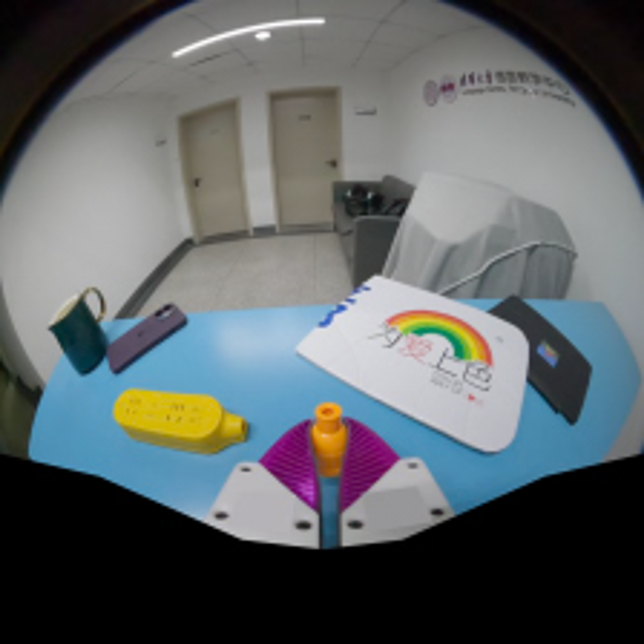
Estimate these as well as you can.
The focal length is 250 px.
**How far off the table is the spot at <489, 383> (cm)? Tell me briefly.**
Measured up from the table, the spot at <489, 383> is at 1.5 centimeters.

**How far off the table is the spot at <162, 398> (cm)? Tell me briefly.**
Relative to the table, the height of the spot at <162, 398> is 3.1 centimeters.

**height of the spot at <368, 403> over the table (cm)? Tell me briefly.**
Measured up from the table, the spot at <368, 403> is at 0.0 centimeters.

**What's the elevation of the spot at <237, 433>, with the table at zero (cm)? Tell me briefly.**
The spot at <237, 433> is 1.6 centimeters above the table.

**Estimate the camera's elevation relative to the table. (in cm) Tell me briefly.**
The lens's height over the table is 23.2 centimeters.

